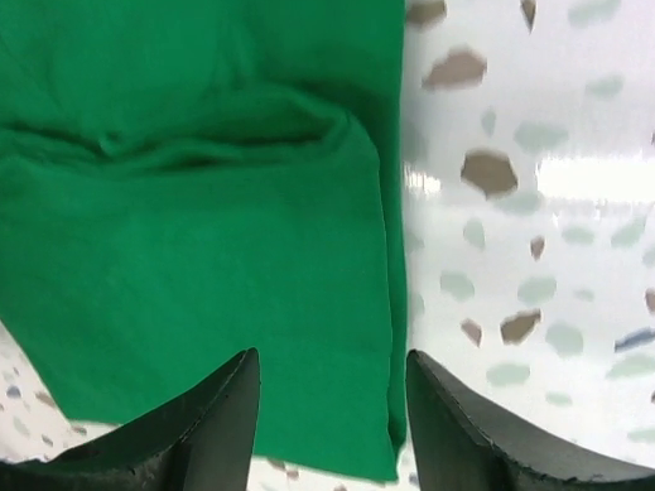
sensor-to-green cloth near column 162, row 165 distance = 19.3 centimeters
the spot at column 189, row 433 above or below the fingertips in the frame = Below
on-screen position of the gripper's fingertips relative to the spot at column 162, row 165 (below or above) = Below
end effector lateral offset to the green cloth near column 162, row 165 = Left: 6.7 centimeters
